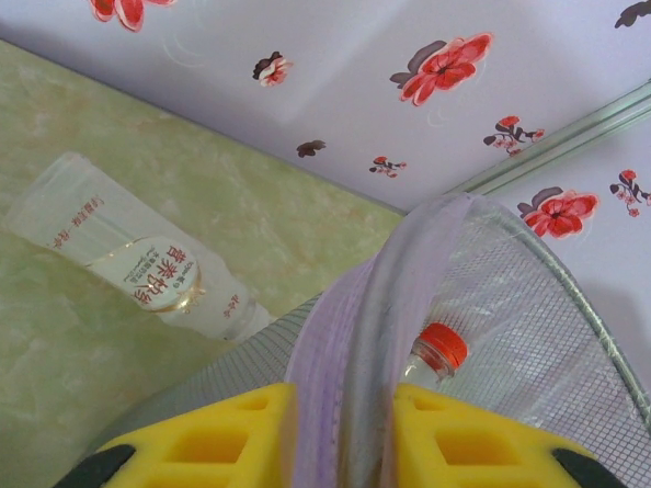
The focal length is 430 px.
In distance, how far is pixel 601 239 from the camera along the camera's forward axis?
0.620 metres

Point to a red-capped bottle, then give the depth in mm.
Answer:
(437, 352), 263 mm

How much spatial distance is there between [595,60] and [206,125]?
0.496m

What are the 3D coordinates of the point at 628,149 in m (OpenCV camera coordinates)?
(0.445, -0.138, 0.615)

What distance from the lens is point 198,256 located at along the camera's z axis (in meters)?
0.330

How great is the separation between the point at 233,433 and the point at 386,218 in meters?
0.659

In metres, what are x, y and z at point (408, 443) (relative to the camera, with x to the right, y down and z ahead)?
(0.013, 0.032, 0.069)

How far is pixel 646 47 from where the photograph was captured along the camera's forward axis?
0.529 meters

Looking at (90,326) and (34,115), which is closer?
(90,326)

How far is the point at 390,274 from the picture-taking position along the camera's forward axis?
0.109m

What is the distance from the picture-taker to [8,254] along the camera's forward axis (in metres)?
0.300

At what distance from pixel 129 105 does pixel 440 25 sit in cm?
32.9

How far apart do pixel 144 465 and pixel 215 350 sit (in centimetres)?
33.8

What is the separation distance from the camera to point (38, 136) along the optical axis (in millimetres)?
349

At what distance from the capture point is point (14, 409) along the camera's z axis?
0.880 feet

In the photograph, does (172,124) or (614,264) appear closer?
(172,124)

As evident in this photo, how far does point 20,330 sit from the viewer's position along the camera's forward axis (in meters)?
0.287

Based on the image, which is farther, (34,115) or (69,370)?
(34,115)
